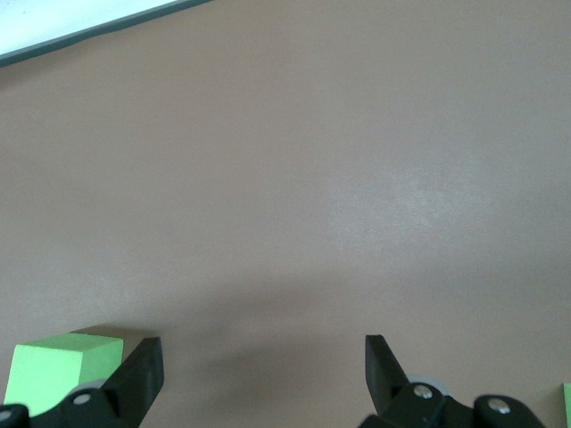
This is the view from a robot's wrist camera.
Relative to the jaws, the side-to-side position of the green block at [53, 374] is 17.6cm left.
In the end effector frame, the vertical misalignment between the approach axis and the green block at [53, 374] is 8.0cm down.
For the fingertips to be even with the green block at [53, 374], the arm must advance 10.4cm.
